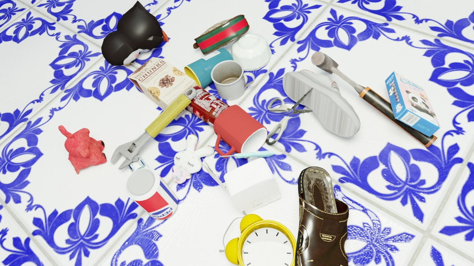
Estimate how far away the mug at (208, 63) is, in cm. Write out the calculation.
Edges: (225, 48), (193, 80)
Actual size ≈ 12.2 cm
Size in the image = √((225 - 193)² + (80 - 48)²) = 45 px
Focal length ≈ 340 px
Distance = focal length · actual size / size in the image = 340 · 12.2 / 45 = 92.2 cm
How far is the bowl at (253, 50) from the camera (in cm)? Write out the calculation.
Edges: (231, 52), (271, 52)
Actual size ≈ 11.2 cm
Size in the image = 271 - 231 = 40 px
Distance = focal length · actual size / size in the image = 340 · 11.2 / 40 = 95.2 cm
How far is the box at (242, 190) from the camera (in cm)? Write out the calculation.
Edges: (204, 170), (271, 170)
Actual size ≈ 14.1 cm
Size in the image = 271 - 204 = 67 px
Distance = focal length · actual size / size in the image = 340 · 14.1 / 67 = 71.6 cm
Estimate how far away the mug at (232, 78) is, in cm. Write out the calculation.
Edges: (214, 66), (245, 92)
Actual size ≈ 10.4 cm
Size in the image = √((245 - 214)² + (92 - 66)²) = 40 px
Distance = focal length · actual size / size in the image = 340 · 10.4 / 40 = 88.4 cm
